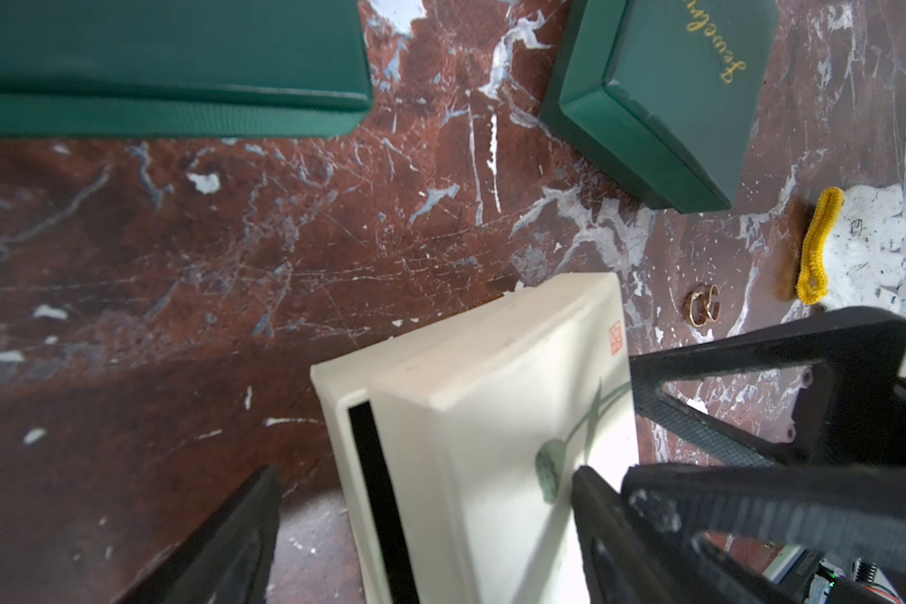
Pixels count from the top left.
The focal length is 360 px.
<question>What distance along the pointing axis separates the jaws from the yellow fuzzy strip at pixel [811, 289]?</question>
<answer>16.4 cm</answer>
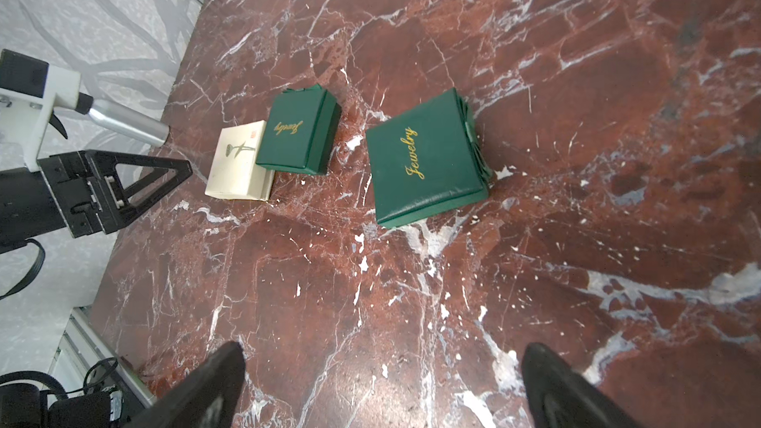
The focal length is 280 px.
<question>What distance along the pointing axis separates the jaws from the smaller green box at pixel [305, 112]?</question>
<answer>25.1 cm</answer>
